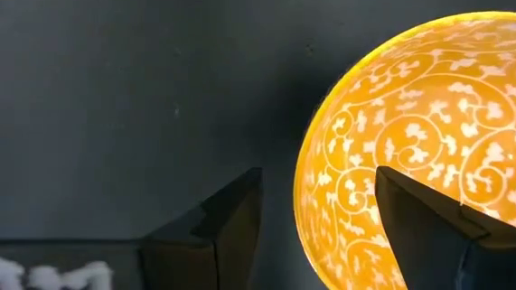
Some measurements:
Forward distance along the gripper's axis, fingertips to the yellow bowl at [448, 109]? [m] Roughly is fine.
0.04 metres
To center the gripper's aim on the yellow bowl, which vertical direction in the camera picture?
Up
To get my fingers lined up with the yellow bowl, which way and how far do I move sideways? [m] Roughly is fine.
Right: 0.06 metres
